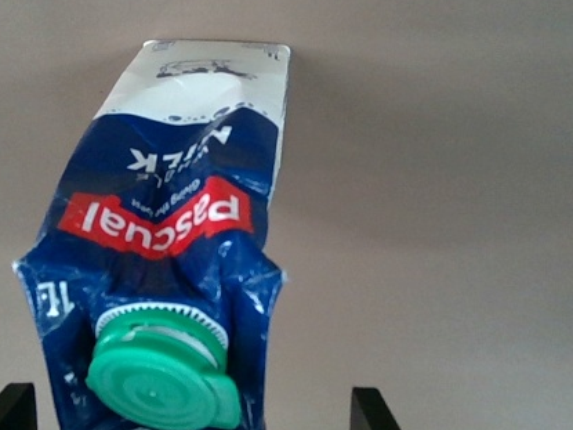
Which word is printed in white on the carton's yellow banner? The banner is red and reads "Pascual".
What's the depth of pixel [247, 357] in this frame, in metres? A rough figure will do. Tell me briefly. Seen from the camera, pixel [247, 357] lies at a depth of 0.12 meters.
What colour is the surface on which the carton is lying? The surface is a plain greyish beige.
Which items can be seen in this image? A Pascual milk carton with a screw cap is visible on a plain surface, along with the two dark tips of the gripper.
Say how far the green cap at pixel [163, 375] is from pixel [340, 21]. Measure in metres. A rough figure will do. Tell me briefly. The distance of the green cap at pixel [163, 375] from pixel [340, 21] is about 0.21 meters.
